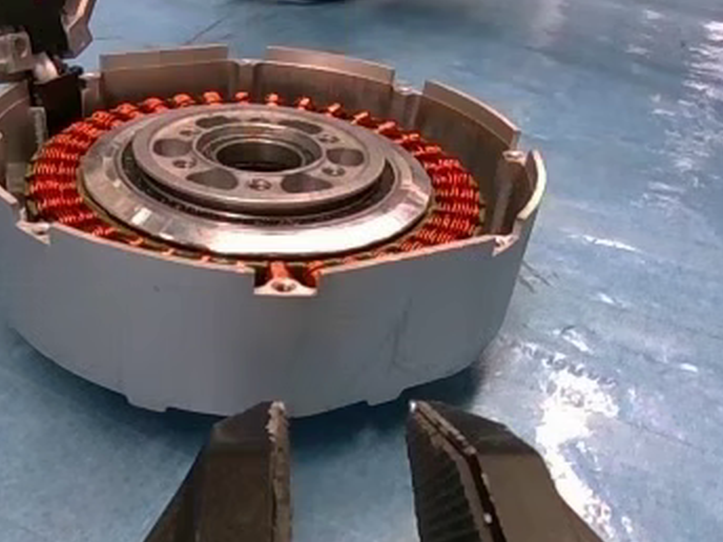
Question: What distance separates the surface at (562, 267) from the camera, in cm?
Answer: ~18.7 cm.

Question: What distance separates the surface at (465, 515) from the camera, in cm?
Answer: ~7.5 cm.

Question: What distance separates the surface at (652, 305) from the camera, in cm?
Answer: ~17.8 cm.

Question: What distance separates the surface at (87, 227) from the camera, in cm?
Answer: ~12.5 cm.

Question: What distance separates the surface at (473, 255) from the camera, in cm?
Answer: ~12.4 cm.

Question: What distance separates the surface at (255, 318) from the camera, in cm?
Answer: ~11.0 cm.

